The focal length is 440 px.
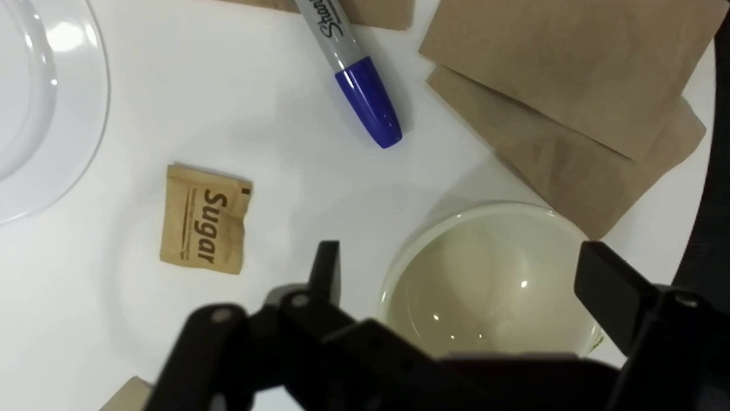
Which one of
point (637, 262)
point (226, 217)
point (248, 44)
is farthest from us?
point (637, 262)

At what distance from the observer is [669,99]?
0.927 ft

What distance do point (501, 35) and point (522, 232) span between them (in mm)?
119

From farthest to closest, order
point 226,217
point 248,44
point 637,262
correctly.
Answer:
point 637,262 > point 226,217 > point 248,44

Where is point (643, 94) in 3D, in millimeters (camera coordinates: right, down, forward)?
(179, -71, 279)

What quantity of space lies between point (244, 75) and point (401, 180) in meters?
0.111

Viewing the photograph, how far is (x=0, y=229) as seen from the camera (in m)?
0.265

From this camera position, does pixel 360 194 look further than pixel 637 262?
No

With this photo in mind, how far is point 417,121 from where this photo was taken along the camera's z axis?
0.269 m

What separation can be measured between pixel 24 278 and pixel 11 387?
0.266 ft

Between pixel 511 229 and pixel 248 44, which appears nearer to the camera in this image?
pixel 248 44

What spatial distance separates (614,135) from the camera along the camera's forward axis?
11.13 inches

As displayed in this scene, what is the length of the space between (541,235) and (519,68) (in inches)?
4.01

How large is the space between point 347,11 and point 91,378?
0.286 metres

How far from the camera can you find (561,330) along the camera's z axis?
0.284m

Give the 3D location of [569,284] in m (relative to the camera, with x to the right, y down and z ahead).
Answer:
(0.130, 0.050, 0.275)

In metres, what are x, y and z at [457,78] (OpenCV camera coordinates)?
(0.056, -0.076, 0.264)

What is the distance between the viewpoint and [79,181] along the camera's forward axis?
0.854 ft

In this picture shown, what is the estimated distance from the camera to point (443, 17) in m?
0.252

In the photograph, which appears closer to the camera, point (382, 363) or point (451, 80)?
point (382, 363)

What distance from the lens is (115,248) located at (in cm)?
27.3

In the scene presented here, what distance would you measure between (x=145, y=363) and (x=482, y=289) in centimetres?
23.3

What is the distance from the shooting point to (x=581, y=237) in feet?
0.798
